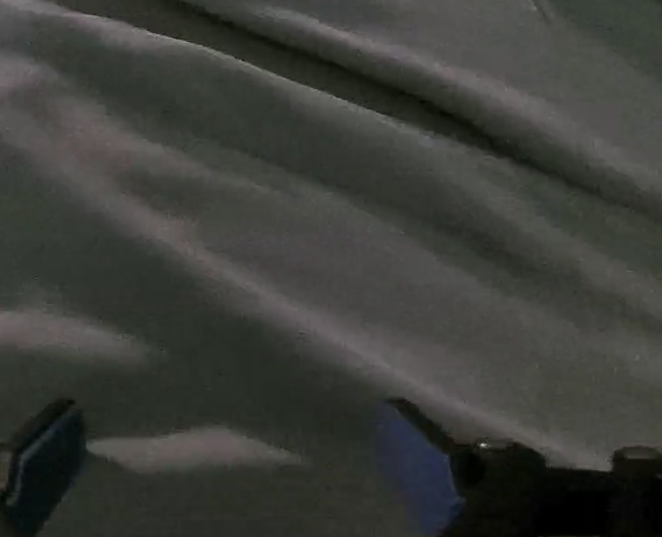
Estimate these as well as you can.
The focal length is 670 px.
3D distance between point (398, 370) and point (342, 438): 1.5 in.
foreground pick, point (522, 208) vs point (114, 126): Point (114, 126).
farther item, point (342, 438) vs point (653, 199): Point (653, 199).
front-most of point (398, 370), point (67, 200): Point (67, 200).
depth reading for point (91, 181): 7.8 in.
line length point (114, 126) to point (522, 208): 6.7 in.
